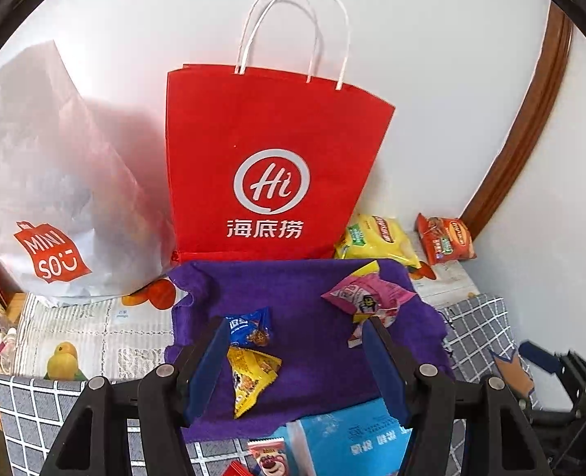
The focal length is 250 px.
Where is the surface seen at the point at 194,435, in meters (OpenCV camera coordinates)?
(-0.094, 0.184, 0.169)

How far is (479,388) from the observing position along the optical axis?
5.8cm

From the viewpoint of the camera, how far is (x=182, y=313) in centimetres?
25.7

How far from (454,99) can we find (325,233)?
0.35 m

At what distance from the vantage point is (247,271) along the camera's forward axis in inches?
13.33

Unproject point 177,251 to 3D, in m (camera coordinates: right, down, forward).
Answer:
(-0.149, 0.015, 0.303)

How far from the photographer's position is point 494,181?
1.574 feet

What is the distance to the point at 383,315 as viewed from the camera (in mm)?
278

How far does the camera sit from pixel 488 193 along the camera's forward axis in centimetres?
50.1

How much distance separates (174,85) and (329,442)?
33.6 centimetres

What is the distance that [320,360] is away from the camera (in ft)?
0.93

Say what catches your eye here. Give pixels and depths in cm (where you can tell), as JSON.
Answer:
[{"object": "yellow snack", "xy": [254, 377], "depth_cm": 19.6}, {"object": "white MINISO bag", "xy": [47, 201]}, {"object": "red paper bag", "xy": [272, 176], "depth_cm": 26.6}, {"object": "pink snack", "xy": [366, 296], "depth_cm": 30.9}, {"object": "purple cloth", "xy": [312, 283], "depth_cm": 36.6}, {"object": "blue snack", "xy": [250, 328], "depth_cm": 28.0}]

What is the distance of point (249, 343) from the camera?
27.0cm

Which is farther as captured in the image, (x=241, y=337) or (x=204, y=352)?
(x=241, y=337)

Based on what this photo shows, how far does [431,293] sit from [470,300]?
103mm

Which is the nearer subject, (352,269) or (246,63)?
(246,63)

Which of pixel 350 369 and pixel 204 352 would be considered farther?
pixel 350 369

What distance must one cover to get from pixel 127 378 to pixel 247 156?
0.28m
